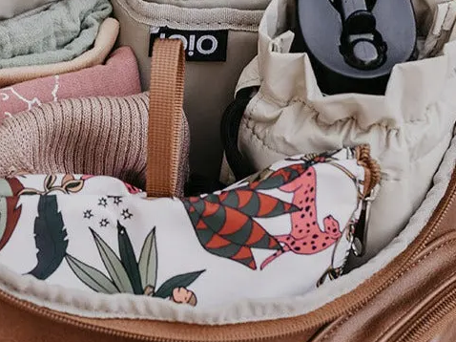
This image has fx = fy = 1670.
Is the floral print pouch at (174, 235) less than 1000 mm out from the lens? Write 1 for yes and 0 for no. 1
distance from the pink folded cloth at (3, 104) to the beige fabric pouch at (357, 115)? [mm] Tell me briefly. Around 173 mm.
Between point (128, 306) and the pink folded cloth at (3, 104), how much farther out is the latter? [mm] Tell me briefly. Around 109 mm, I think.
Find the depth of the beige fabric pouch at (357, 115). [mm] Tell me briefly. The depth is 756 mm.
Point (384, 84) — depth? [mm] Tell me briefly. 762 mm, roughly.
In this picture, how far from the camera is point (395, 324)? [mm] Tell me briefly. The depth is 743 mm.
